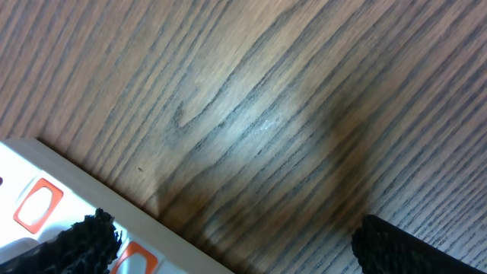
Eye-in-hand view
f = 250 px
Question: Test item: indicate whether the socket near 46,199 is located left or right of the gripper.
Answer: Left.

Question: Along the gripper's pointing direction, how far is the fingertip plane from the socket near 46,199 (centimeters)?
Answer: ~1.7cm.

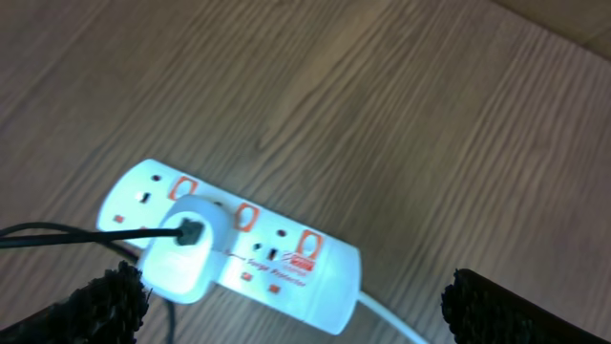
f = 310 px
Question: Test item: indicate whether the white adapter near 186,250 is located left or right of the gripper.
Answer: Left.

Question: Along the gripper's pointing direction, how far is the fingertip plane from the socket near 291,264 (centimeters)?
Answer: ~10.9cm.

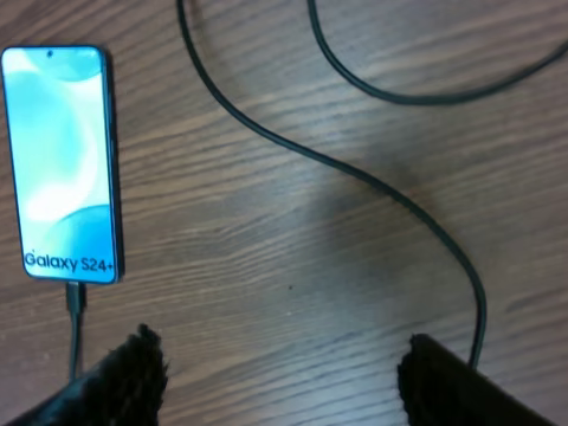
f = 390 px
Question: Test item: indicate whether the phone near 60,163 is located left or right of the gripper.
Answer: Left.

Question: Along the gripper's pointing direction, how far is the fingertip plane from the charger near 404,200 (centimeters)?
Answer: ~14.0cm.

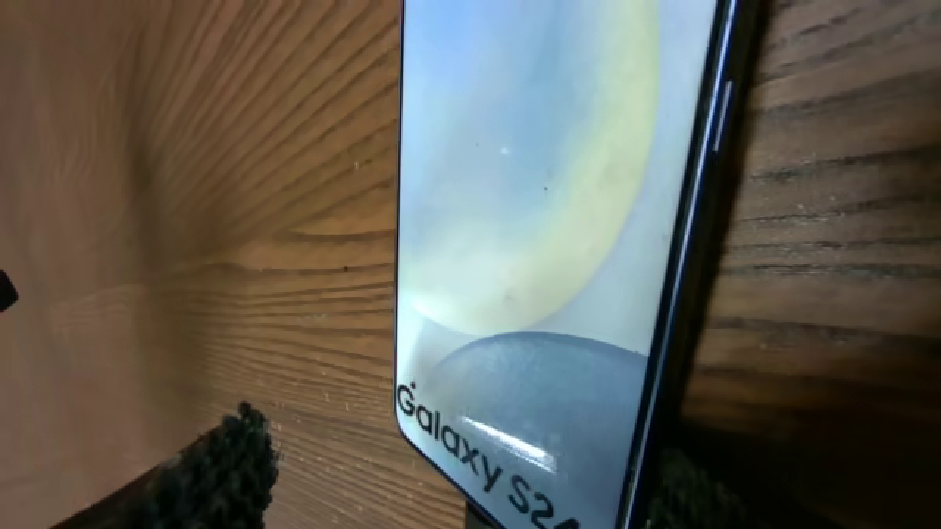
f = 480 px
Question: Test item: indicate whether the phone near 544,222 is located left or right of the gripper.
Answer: Right.

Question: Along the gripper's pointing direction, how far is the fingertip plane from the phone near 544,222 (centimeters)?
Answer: ~1.7cm.

